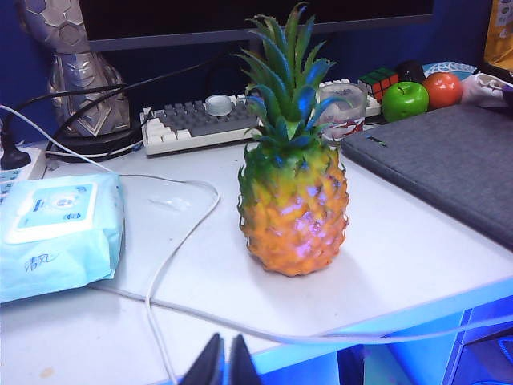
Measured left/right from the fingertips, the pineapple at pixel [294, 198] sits 3.3 cm to the right.
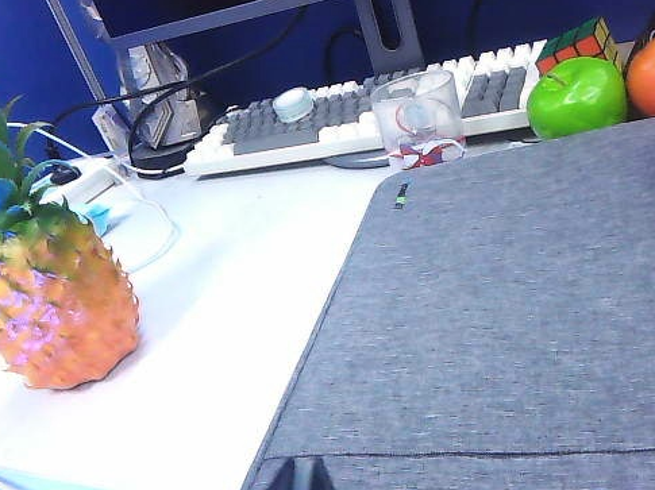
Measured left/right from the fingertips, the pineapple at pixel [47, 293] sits 20.1 cm to the left.
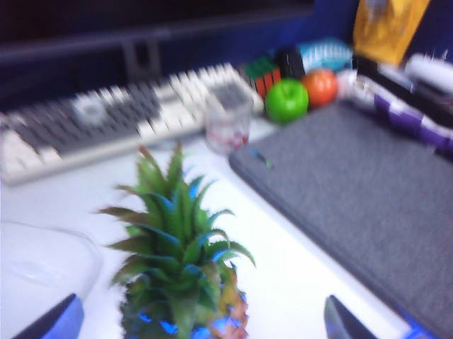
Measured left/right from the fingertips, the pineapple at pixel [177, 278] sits 2.6 cm to the left.
